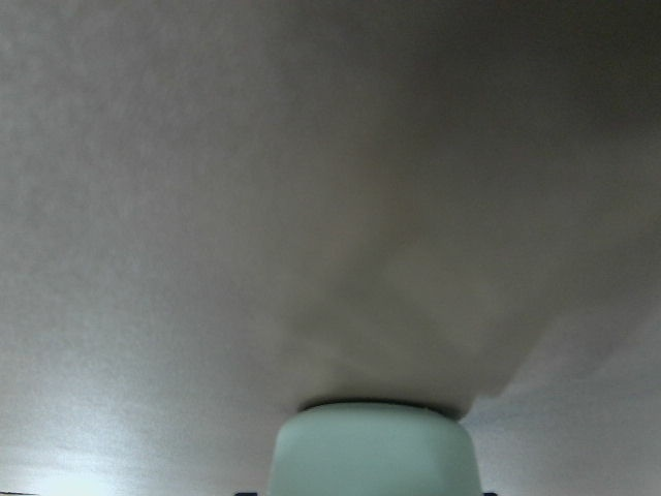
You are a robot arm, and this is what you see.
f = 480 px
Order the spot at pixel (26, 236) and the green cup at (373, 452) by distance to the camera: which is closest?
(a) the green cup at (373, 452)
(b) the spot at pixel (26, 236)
b
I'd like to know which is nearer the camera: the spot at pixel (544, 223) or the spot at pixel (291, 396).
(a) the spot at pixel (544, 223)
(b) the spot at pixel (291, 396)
a
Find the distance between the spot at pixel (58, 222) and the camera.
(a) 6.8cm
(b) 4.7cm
a
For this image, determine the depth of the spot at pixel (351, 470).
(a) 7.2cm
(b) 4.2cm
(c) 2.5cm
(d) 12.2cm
d
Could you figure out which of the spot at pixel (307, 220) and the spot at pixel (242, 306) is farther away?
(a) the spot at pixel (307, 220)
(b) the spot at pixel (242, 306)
b
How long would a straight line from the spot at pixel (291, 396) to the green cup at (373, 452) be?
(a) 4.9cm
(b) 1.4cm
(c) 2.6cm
c
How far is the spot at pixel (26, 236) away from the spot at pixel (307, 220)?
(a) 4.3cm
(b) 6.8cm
a
